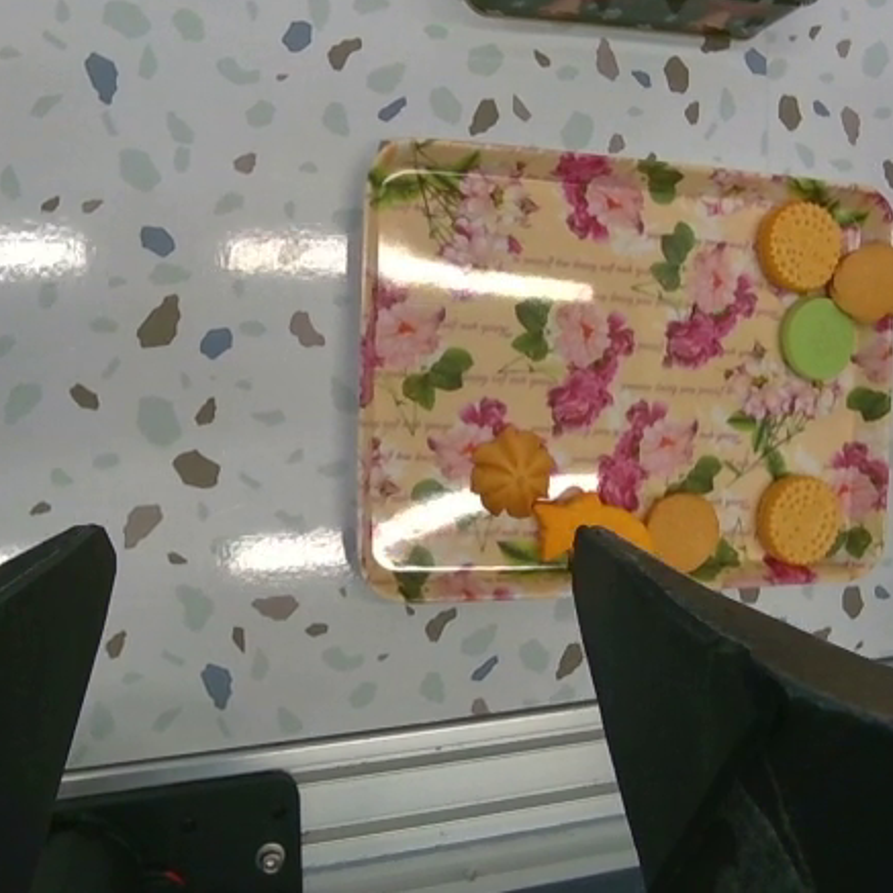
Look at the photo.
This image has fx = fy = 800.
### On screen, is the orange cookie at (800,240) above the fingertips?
yes

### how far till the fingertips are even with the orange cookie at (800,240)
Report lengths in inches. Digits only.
10.2

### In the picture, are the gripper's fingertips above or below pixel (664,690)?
above

